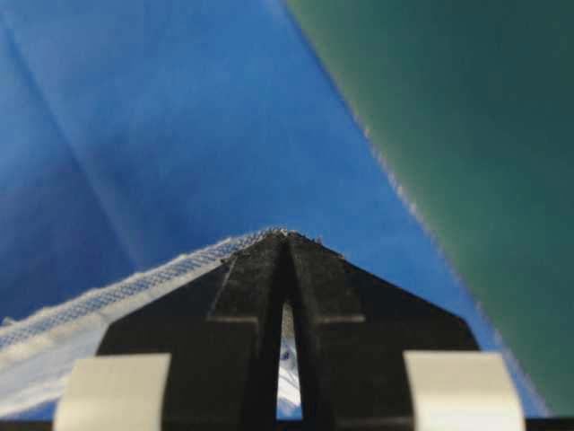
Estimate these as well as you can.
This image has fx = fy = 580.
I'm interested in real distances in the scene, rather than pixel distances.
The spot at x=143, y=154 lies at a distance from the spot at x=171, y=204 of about 3.8 centimeters.
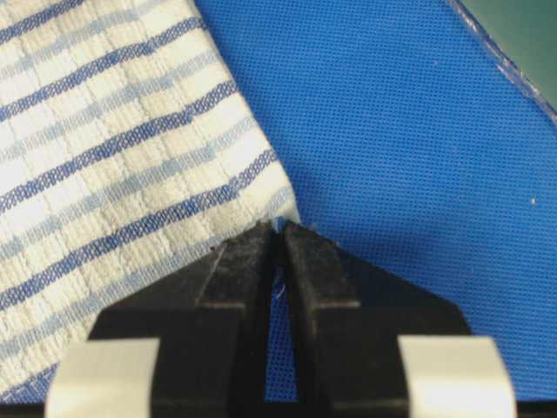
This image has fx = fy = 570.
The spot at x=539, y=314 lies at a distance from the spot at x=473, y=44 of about 8.4 centimeters.
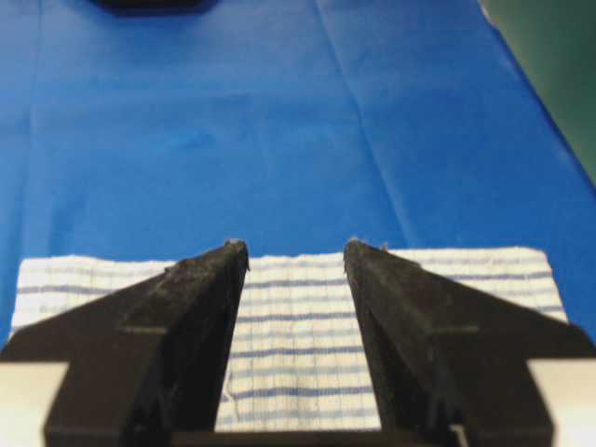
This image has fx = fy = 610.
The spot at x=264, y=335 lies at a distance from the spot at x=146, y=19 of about 39.6 centimeters.
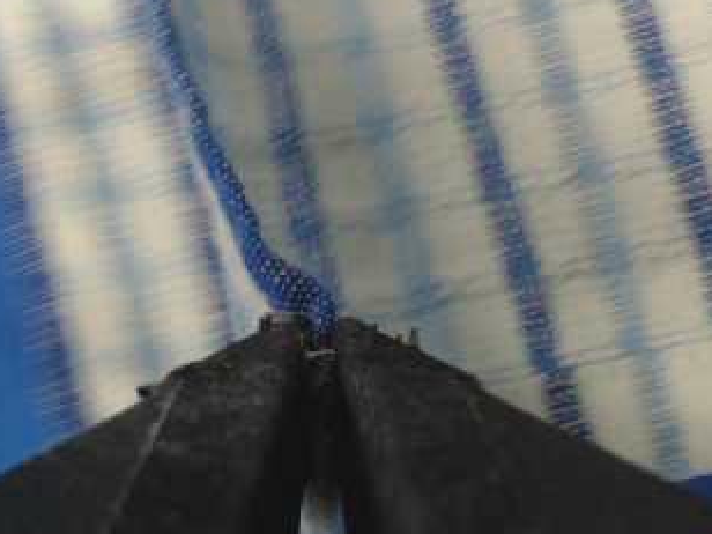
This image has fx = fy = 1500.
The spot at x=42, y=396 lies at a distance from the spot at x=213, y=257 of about 3.2 centimeters.
